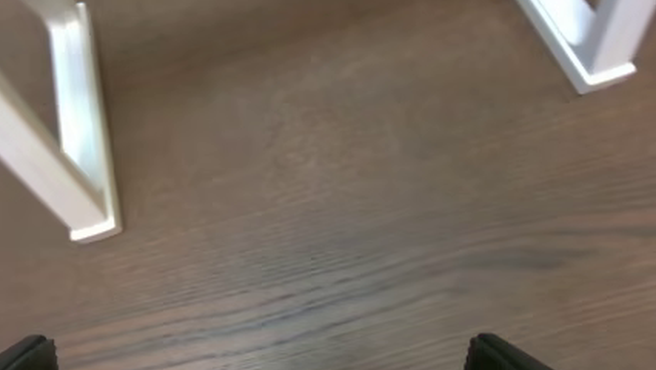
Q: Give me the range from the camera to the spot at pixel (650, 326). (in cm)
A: About 24.4 centimeters
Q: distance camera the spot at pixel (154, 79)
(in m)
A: About 0.312 meters
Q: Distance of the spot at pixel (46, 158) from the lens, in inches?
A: About 8.4 inches
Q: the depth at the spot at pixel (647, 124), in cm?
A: About 28.3 centimeters
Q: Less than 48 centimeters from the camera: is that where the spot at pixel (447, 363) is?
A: Yes
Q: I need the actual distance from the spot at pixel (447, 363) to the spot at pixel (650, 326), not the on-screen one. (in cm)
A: About 9.0 centimeters
